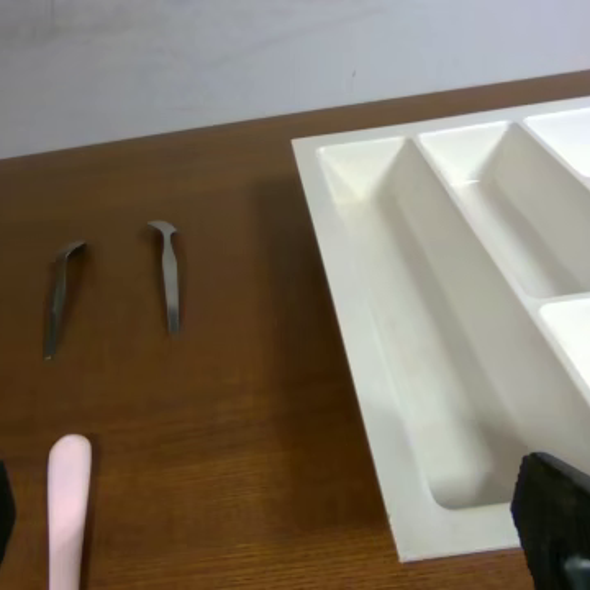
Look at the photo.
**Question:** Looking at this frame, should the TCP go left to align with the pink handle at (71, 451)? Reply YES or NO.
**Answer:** YES

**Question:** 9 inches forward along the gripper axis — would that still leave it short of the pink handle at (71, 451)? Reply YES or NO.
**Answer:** NO

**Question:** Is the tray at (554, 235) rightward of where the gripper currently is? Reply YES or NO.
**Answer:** YES

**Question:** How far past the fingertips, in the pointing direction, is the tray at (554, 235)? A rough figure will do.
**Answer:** roughly 27 centimetres

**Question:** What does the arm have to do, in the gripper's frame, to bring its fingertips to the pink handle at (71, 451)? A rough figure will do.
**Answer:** left: 10 centimetres, down: 12 centimetres and forward: 14 centimetres

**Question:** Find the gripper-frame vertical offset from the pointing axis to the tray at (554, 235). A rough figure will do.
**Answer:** down: 5 centimetres

